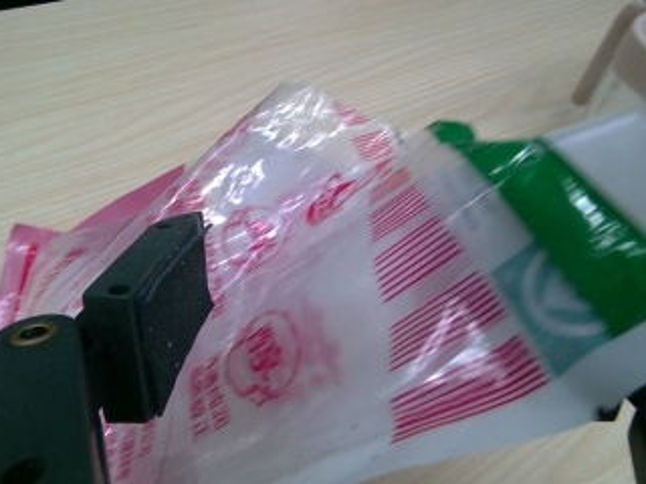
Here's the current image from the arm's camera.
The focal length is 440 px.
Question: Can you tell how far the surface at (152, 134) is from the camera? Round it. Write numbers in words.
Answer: Twenty-nine centimetres

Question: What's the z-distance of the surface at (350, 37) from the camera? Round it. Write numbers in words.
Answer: Thirty-nine centimetres

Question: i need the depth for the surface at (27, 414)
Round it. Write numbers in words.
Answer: Six centimetres

